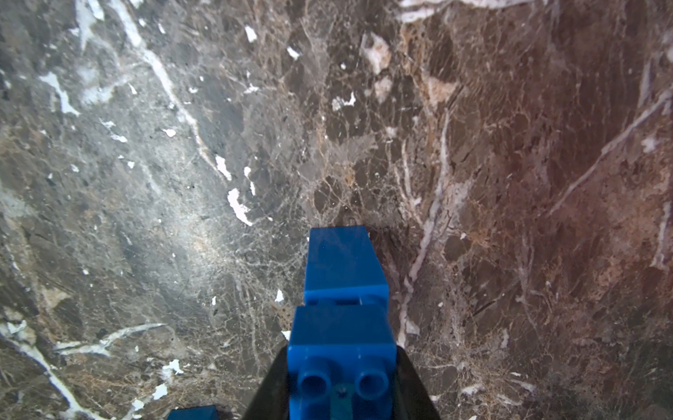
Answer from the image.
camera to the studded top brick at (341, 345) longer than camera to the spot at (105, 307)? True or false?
false
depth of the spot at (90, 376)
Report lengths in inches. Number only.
6.9
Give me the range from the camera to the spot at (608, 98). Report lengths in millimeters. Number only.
137
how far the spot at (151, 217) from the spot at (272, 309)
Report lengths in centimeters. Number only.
8.6
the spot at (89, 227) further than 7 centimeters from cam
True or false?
true
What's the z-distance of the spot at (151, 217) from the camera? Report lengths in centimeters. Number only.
14.5
